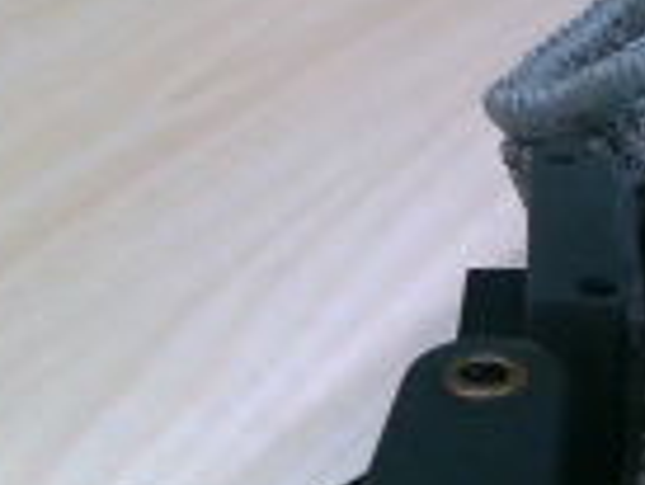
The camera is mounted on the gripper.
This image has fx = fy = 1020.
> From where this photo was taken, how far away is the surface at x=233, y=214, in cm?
That's 26.8 cm.
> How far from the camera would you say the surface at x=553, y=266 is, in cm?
It's 8.1 cm away.
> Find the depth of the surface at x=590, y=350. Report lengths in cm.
Estimated at 7.6 cm.
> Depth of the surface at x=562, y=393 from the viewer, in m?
Estimated at 0.069 m.
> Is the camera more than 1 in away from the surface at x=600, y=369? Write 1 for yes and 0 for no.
1
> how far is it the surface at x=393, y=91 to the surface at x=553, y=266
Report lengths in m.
approx 0.207 m
